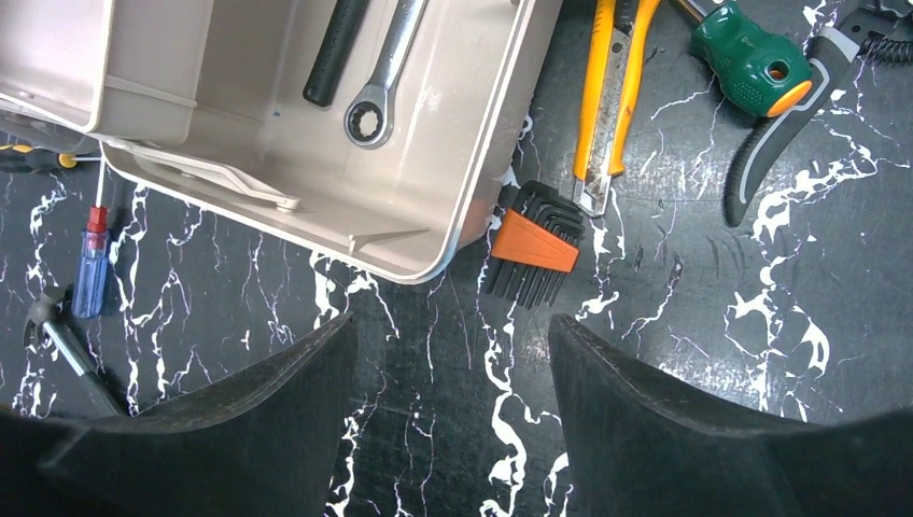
how far do the fingers have to go forward to get to the blue-and-red screwdriver at (93, 257)
Answer:
18.3 cm
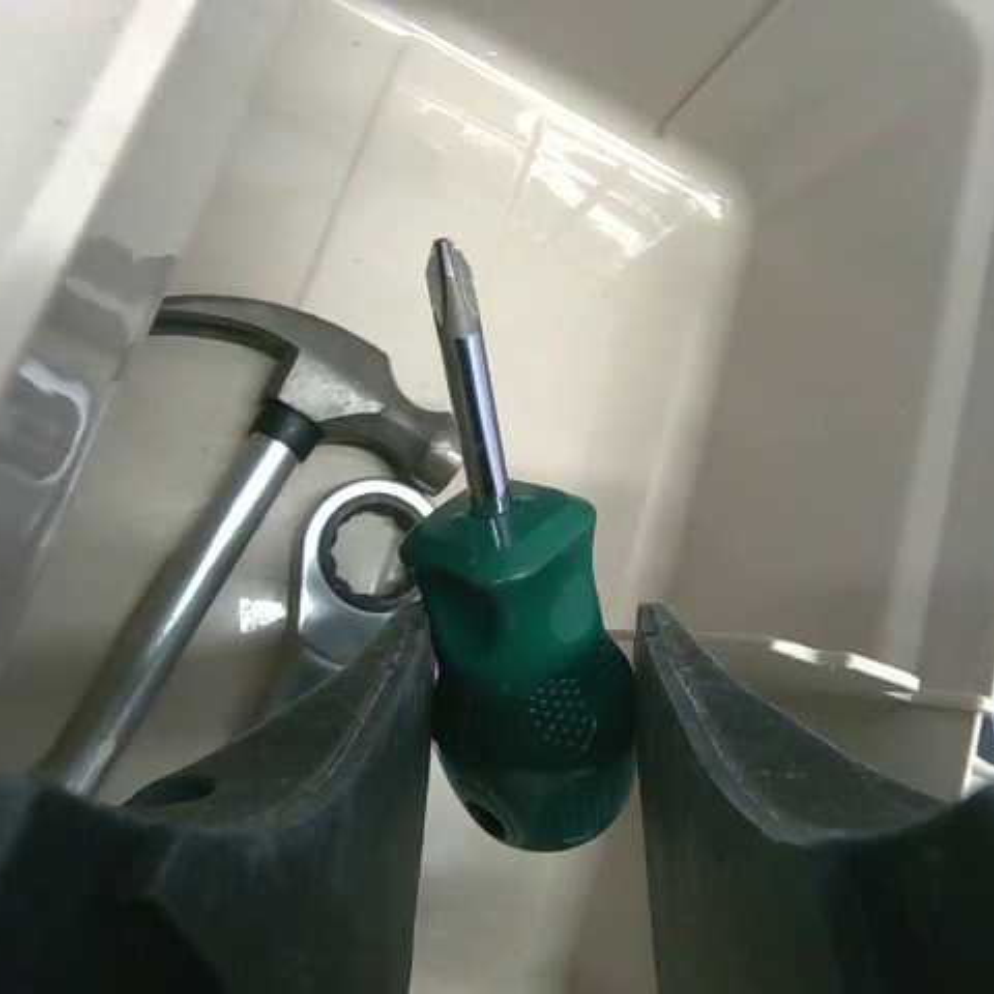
how far do the fingers have to go forward to get to the hammer
Answer:
7.2 cm
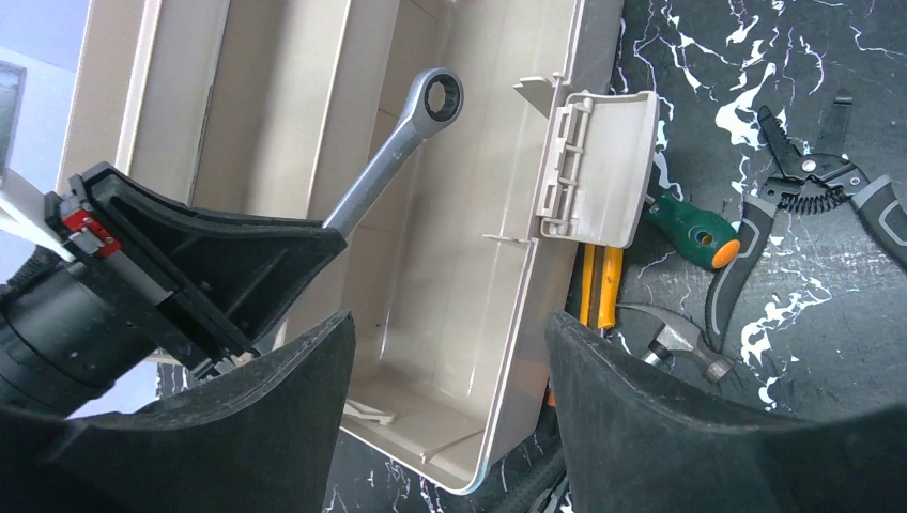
how far do the fingers have to go forward to get to the green-handled screwdriver
Answer:
11.7 cm
